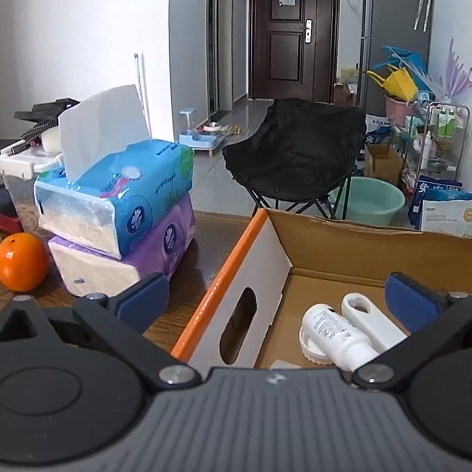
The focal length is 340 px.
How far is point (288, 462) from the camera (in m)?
0.038
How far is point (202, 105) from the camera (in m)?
3.124
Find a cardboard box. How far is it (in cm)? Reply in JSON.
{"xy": [384, 164], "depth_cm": 195.7}
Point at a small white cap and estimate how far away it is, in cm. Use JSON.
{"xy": [359, 353], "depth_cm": 19.1}
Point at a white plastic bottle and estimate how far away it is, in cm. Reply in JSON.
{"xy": [333, 334], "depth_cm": 21.2}
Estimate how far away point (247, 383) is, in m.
0.056
